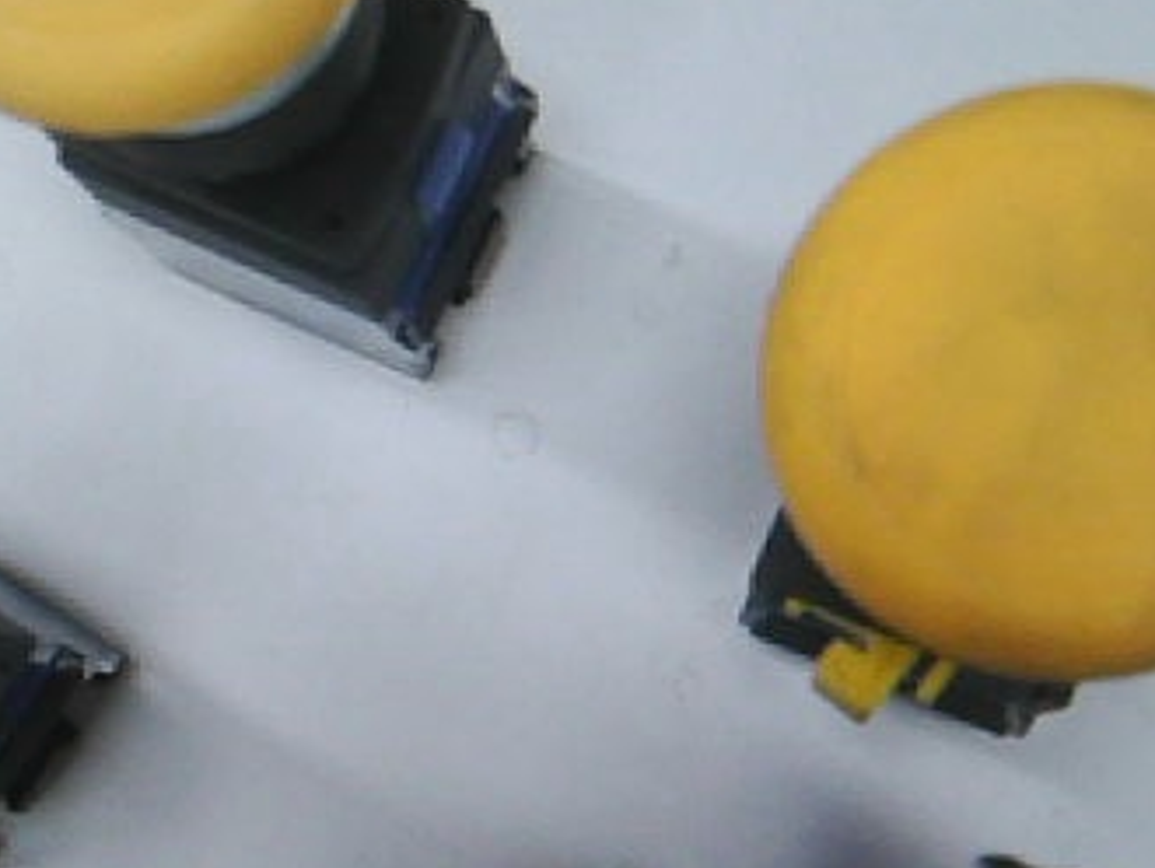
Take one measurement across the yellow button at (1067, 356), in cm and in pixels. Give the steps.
Real span ≈ 3.8 cm
Opposite edges: (1002, 94), (1146, 668)
Span in the image = sqrt((1146 - 1002)^2 + (668 - 94)^2) = 592 px
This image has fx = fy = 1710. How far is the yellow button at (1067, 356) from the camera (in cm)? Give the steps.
Distance = focal length * real span / span in the image = 1710 * 3.8 / 592 = 11.0 cm
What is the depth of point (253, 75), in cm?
11.8
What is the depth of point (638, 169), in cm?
19.0
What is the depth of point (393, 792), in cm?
18.4
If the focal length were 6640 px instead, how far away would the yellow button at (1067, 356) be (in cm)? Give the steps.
Distance = focal length * real span / span in the image = 6640 * 3.8 / 592 = 42.6 cm
